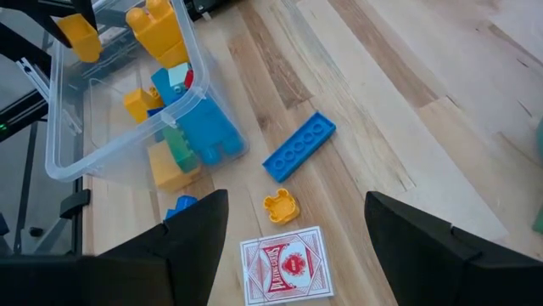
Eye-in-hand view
In the camera view, does sliding the yellow-orange block @ (140, 102) toward the pink-white card @ (283, 258) mean moving it right or left? right
If a laser dot intended for the yellow-orange block @ (140, 102) fell on the small yellow block @ (282, 206), would the dot be off to the left or right of where it should be? right
